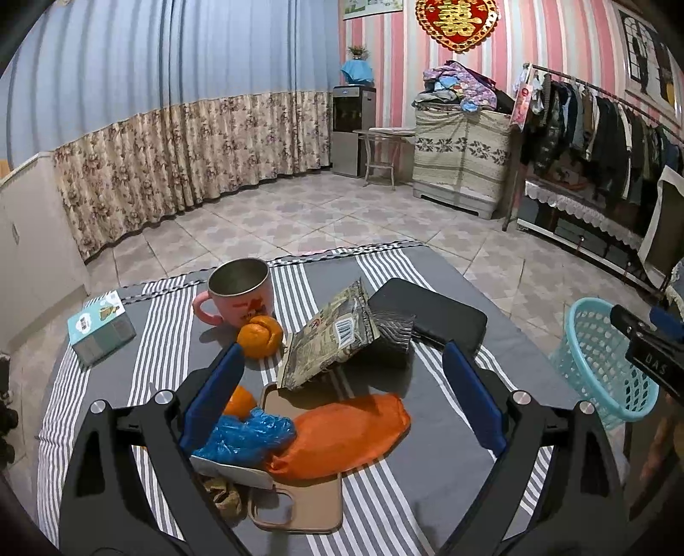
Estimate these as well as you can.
**How much distance separates the camera from the orange wrapper located at (342,432)?**
19.4 centimeters

**Tell me if the dark rolled wrapper located at (396,332) is beyond 56 centimeters from the camera.**
no

**Checking: how far is the torn snack packet located at (331,338) from my camera right now?**
23.2 centimeters

**Any idea how far the dark rolled wrapper located at (396,332) is from the orange wrapper located at (342,432)?**
10.5 centimeters

**Does the camera see the pink mug located at (239,295) at a greater distance than the spot at (430,190)?**
no

**Estimate the camera's range to the tangerine located at (259,335).**
26.3 centimeters

**Which is nearer to the camera, would you say: the black wallet-like case located at (428,314) or the spot at (240,146)?**
the black wallet-like case located at (428,314)

**What's the 3D distance the black wallet-like case located at (428,314) to the crumpled blue plastic bag located at (245,436)?**
25.4 centimeters

